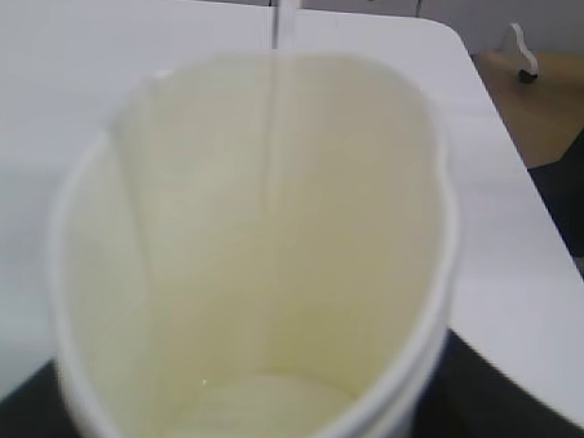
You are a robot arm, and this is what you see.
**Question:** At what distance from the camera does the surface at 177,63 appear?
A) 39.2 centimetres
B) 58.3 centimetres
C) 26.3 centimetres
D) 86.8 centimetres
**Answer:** A) 39.2 centimetres

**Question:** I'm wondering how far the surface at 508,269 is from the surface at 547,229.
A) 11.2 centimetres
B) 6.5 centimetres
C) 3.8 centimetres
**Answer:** C) 3.8 centimetres

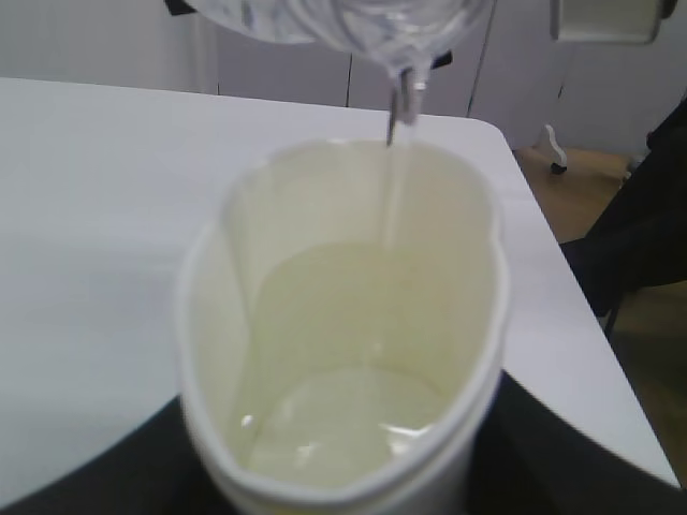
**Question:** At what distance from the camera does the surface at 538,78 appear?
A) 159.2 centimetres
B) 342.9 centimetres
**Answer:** A) 159.2 centimetres

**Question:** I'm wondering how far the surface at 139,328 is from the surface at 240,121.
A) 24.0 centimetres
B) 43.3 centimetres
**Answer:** A) 24.0 centimetres

